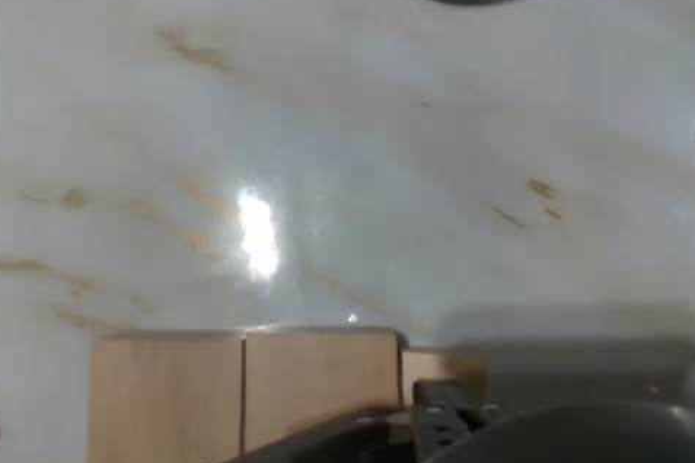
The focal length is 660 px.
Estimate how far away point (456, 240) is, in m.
0.258
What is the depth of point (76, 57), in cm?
26.9
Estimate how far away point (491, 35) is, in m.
0.263
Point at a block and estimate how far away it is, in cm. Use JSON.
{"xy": [165, 374], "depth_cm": 21.0}
